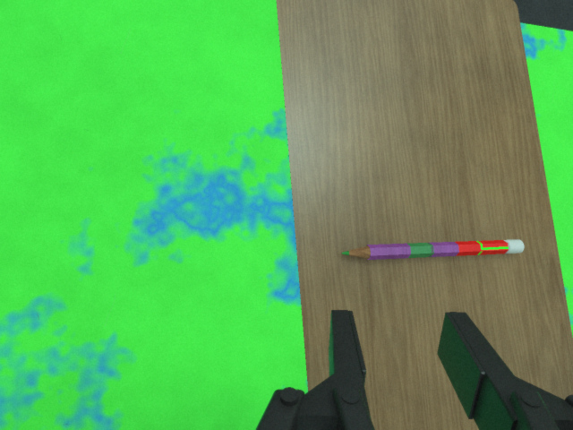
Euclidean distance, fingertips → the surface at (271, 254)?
14.1 cm
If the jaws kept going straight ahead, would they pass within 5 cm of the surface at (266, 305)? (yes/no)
no
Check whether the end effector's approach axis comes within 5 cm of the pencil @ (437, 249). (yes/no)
no
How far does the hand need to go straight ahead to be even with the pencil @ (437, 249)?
14.6 cm
